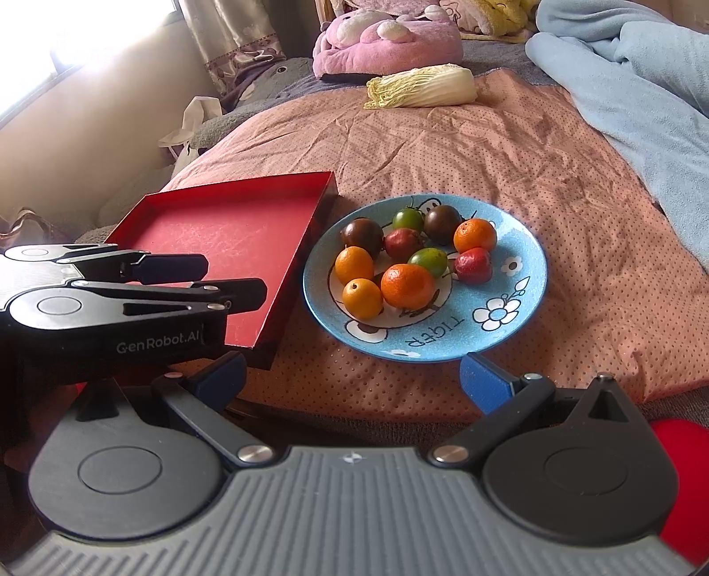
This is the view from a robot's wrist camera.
To end up at the red tray at pixel x=259, y=227, should the big orange at pixel x=407, y=285 be nudged left or right?
A. right B. left
B
Is the big orange at pixel x=407, y=285 too wide for the fingers, given they open to 6 cm?
A. Yes B. No
B
To get the red tray at pixel x=259, y=227 to the plate at pixel x=464, y=318, which way does it have to go in the frame: down or up?
A. down B. up
A
Getting the red tray at pixel x=259, y=227 to the plate at pixel x=464, y=318 means moving it which way on screen, right or left?
A. right B. left
A
does moving the big orange at pixel x=407, y=285 to the red tray at pixel x=259, y=227 mean bringing it closer to the camera or farther from the camera?
A. closer B. farther
B
Hey, can you tell me whether the plate at pixel x=464, y=318 is closer to the camera or farther from it than the red tray at pixel x=259, y=227?
A. closer B. farther
A
